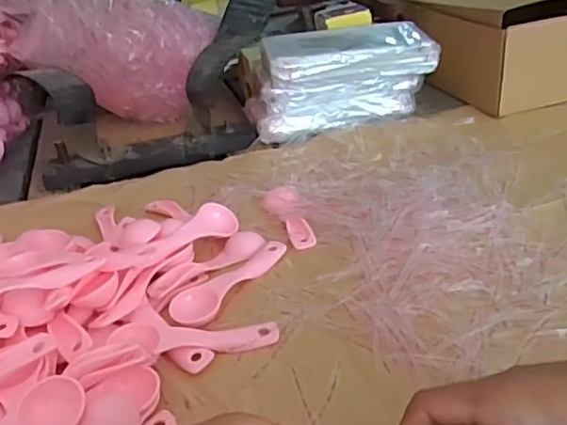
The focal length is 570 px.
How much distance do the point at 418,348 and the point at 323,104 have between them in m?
0.391

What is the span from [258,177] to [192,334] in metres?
0.248

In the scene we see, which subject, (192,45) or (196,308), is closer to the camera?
(196,308)

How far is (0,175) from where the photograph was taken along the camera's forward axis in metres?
0.662

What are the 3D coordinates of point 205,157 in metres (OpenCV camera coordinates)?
(-0.090, -0.064, 0.658)

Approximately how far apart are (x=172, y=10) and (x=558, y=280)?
54.3 centimetres

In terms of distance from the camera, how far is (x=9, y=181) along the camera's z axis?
65.8 cm

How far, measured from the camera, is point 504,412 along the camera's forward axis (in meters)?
0.224

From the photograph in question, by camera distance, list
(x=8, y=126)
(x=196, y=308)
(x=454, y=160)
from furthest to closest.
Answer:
(x=8, y=126) → (x=454, y=160) → (x=196, y=308)

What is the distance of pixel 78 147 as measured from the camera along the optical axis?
64.9 cm

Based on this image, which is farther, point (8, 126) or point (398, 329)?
point (8, 126)

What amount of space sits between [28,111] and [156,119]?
0.239 metres

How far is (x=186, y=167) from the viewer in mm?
648

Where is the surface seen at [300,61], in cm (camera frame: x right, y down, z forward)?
(1.9, -16.7, 62.9)

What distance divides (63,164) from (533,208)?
1.586ft

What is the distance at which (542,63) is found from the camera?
25.49 inches

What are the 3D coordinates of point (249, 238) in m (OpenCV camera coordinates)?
(-0.029, 0.022, 0.483)

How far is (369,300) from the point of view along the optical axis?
0.395m

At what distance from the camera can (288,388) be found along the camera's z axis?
1.137 feet

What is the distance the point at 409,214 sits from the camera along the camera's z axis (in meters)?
0.460

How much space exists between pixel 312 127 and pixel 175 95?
0.630ft

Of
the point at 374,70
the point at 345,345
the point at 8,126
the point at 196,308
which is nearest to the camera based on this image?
the point at 345,345

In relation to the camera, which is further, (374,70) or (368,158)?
(374,70)
